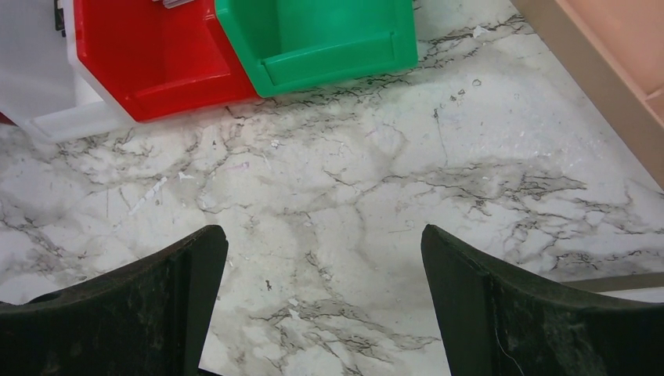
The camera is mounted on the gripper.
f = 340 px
What distance is the green bin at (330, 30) from the robot's fingertips?
A) 0.09 m B) 0.19 m
B
